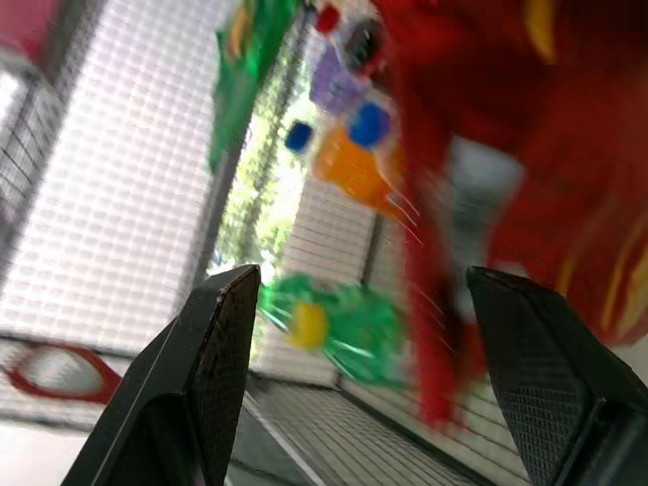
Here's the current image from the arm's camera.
Prompt: Can you estimate how far pixel (478, 343) is from pixel (440, 178)? Use cm. Format: JSON
Response: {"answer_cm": 4.4}

Prompt: Give the depth of pixel (589, 382) relative to the camera. Use cm. Format: JSON
Response: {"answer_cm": 6.0}

Prompt: Please identify which of pixel (414, 456) and pixel (518, 383) is nearest the camera. Format: JSON
Response: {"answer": "pixel (518, 383)"}

Prompt: For my depth test, please say which of pixel (152, 43) and pixel (462, 331) is the farther object. Format: JSON
Response: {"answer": "pixel (152, 43)"}

